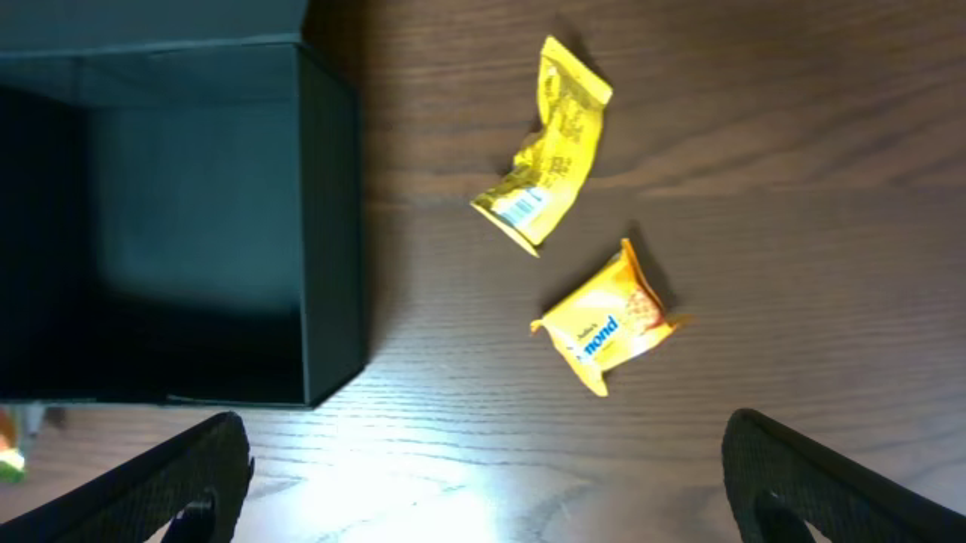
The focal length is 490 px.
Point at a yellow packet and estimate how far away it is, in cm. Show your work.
Pixel: (524, 204)
Edge pixels: (508, 235), (585, 67)
Apparent span = √((585 - 508)² + (235 - 67)²) = 185 px
True span ≈ 10.6 cm
Depth = focal length · true span / apparent span = 490 · 10.6 / 185 = 28.1 cm
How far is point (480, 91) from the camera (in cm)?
30.2
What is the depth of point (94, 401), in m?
0.25
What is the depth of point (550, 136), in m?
0.26
